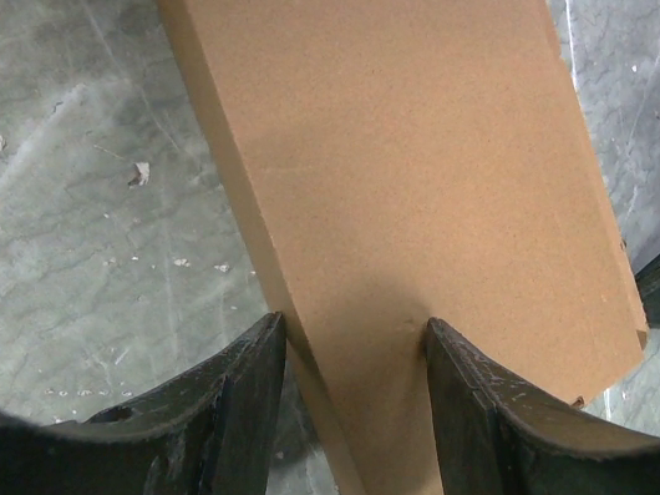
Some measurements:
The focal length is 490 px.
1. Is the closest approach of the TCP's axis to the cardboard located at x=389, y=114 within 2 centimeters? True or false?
False.
